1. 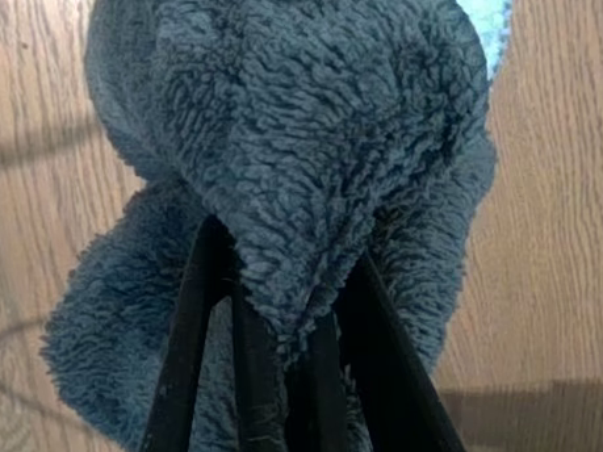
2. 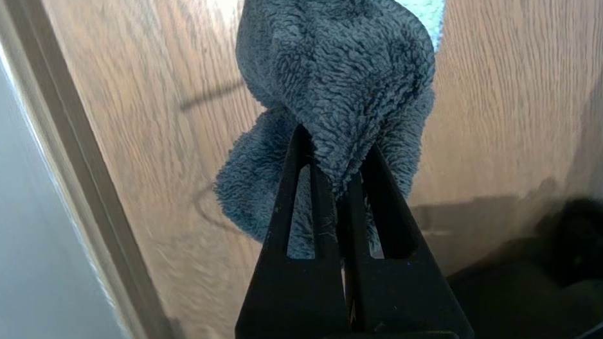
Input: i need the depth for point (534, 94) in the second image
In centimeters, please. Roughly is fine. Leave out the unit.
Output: 49
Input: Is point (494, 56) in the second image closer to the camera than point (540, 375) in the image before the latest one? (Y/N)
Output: Y.
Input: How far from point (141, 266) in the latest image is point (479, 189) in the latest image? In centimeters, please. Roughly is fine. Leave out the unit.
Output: 47
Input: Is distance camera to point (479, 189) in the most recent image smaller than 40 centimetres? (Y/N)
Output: N.
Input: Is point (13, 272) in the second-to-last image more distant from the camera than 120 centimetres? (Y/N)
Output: N.
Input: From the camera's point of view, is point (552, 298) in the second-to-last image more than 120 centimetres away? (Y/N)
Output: N.
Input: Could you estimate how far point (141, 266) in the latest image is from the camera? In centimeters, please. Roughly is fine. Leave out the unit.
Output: 59
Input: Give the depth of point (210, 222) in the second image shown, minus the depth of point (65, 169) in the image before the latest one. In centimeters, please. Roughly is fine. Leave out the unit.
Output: 8
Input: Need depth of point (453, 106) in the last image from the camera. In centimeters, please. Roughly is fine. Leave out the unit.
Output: 50
